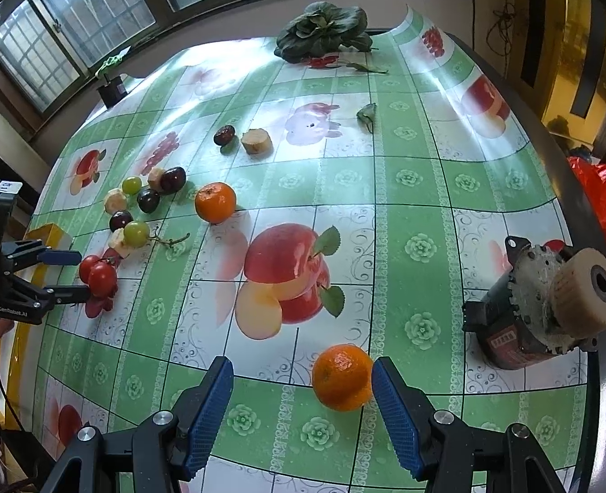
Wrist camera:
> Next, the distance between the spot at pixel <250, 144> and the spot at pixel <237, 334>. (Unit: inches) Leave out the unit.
7
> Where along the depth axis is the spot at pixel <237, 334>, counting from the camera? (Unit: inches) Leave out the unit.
7
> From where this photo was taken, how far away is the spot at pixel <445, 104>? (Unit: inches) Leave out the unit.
11
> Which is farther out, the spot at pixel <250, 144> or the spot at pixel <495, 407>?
spot at pixel <250, 144>
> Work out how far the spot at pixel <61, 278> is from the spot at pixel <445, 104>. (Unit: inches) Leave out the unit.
21
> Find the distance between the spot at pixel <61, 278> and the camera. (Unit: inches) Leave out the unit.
11
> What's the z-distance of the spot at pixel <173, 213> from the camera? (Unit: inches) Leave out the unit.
10
